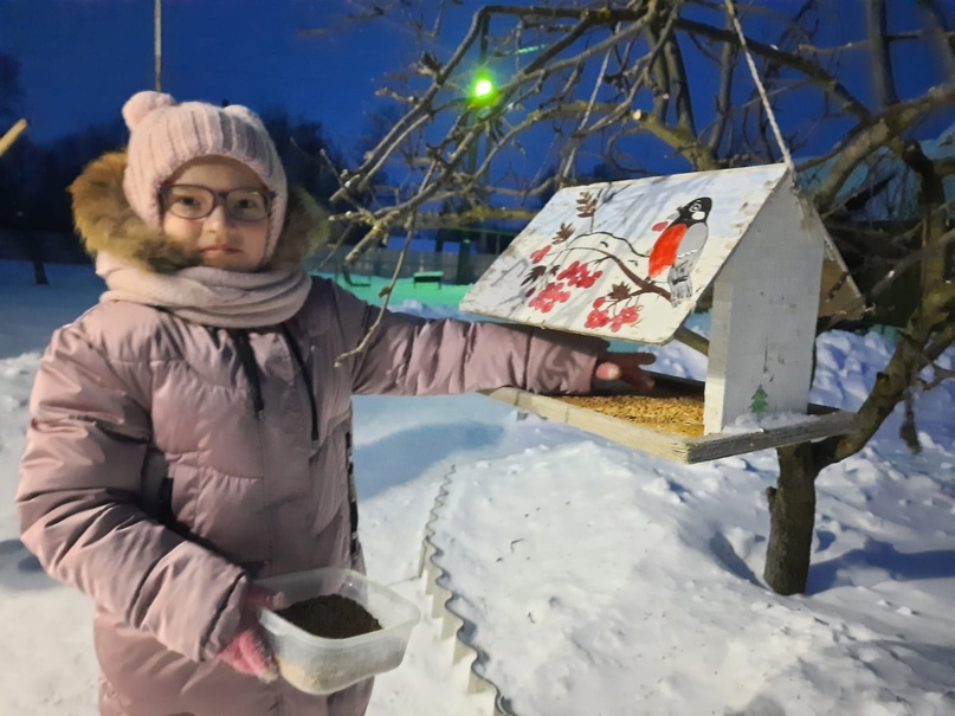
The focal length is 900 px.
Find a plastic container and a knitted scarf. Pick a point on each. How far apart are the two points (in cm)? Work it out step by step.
Plastic container: at (337, 653), depth ≈ 91.6 cm
Knitted scarf: at (210, 294), depth ≈ 100.2 cm
Gap across the image ≈ 40.3 cm
Depth gap = 100.2 − 91.6 = 8.6 cm
Total distance = √(gap across the image² + depth gap²) = √(40.3² + 8.6²) = 41.2 cm
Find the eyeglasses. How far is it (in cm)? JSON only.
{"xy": [211, 199], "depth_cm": 103.3}
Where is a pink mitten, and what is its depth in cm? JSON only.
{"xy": [253, 638], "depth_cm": 91.6}
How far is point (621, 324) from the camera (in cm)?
106.2
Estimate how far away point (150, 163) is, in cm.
101.4
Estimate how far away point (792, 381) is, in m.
1.198
